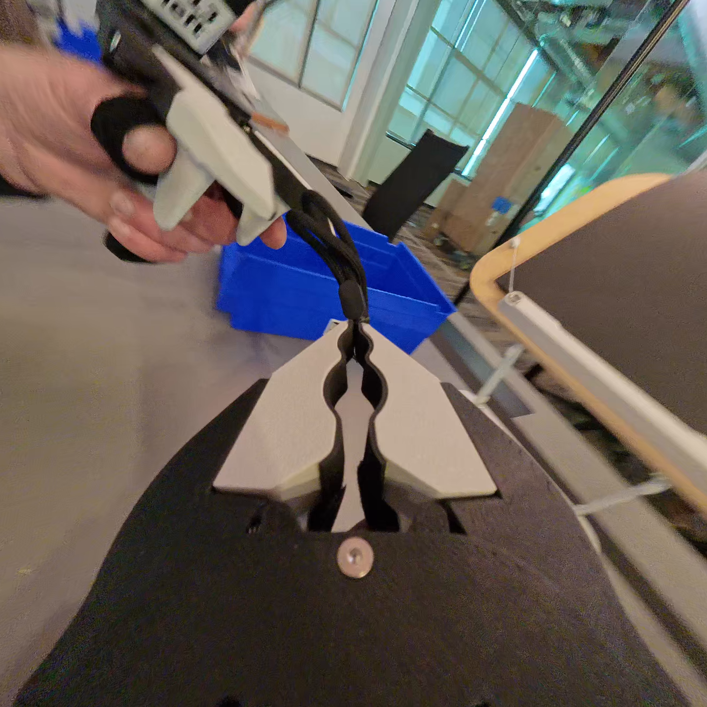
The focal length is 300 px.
Given the spot at <86, 589> and the spot at <520, 221>, return the one farther from the camera. Tell me briefly.

The spot at <520, 221>, it's more distant.

For the spot at <91, 508> and the spot at <289, 19>, whose distance to the camera is larger? Tell me briefly.

The spot at <289, 19> lies farther out.

In this picture, how far from the camera is the spot at <644, 439>? Tell me briefly.

Roughly 20.5 centimeters.

Is the spot at <45, 194> in excess of 8 centimeters from the lens?

Yes.

Find the real distance, not the image one, between the spot at <86, 589> and the spot at <91, 508>. Tell me briefly.

4.4 centimeters

i need the depth for the spot at <331, 150>
Tell me briefly.

Looks like 477.0 centimeters.

